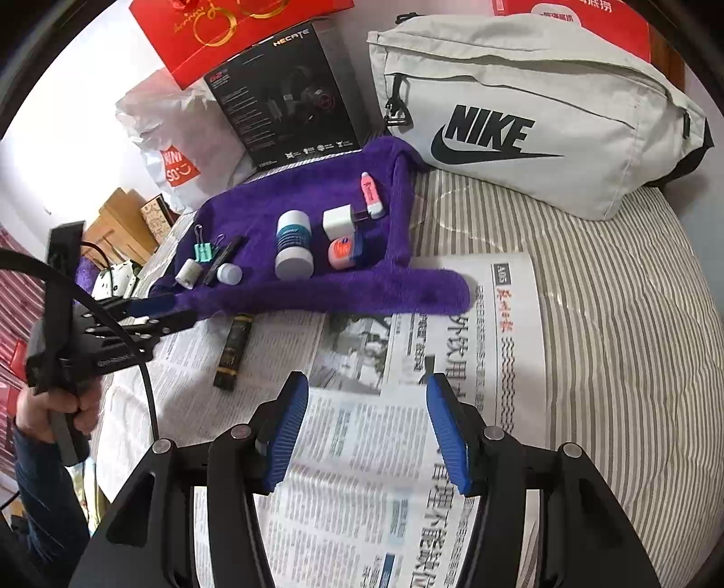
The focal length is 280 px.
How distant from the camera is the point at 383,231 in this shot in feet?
0.881

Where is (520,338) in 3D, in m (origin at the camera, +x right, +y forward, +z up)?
(0.107, 0.174, -0.022)

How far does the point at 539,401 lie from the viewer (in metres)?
0.151

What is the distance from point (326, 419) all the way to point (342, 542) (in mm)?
94

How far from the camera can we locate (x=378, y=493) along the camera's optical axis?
14.8cm

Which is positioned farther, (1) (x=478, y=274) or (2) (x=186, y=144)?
(2) (x=186, y=144)

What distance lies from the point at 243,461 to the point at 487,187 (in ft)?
1.058

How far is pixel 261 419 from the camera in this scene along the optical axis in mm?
82

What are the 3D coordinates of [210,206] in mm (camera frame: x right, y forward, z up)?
(-263, 388, 168)

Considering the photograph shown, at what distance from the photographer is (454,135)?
0.789 feet

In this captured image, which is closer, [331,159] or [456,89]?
[456,89]

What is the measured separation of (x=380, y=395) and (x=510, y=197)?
24.1 centimetres

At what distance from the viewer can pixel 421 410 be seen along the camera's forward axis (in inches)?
6.88

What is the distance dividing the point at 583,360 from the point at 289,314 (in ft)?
0.831

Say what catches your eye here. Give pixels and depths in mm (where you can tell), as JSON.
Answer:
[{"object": "white Nike bag", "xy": [520, 113], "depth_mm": 178}, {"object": "Miniso bag", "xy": [180, 149], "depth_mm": 326}, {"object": "black headset box", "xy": [289, 94], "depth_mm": 318}, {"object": "newspaper", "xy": [362, 452], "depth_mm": 169}, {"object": "striped bedding", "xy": [610, 316]}]

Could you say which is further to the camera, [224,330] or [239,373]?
[224,330]

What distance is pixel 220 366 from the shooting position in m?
0.232

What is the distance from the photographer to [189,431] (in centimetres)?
20.9
